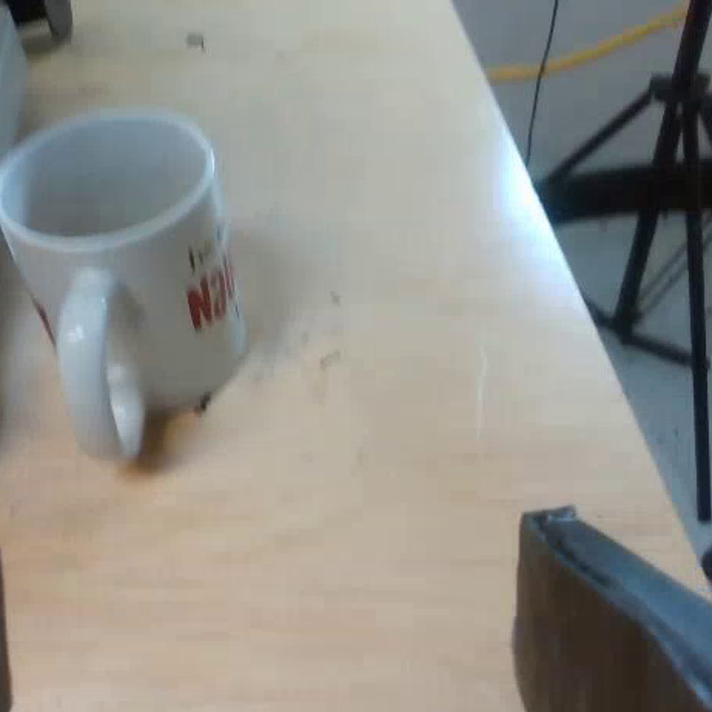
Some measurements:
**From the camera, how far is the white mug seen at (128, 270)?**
Approx. 0.327 m

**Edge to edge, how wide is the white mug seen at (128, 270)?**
Approx. 0.076 m

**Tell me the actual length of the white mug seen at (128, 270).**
Approx. 0.124 m

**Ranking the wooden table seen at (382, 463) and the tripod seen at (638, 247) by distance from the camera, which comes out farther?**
The tripod

